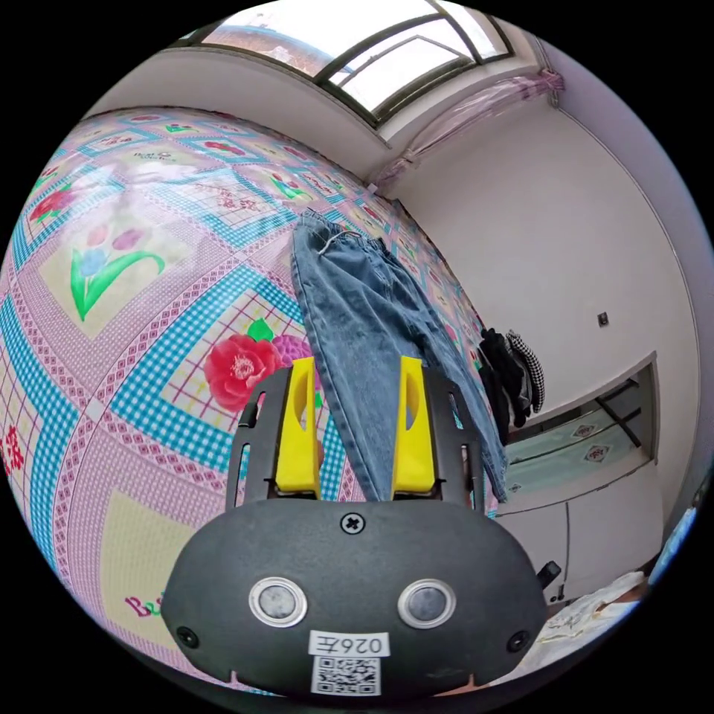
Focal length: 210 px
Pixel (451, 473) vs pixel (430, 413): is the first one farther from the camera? No
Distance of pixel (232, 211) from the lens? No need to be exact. 278mm
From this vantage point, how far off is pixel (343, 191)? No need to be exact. 819mm
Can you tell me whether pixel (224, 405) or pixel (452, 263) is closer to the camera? Pixel (224, 405)
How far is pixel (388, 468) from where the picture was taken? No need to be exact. 253mm
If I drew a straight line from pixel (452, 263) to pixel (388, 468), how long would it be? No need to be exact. 1831mm
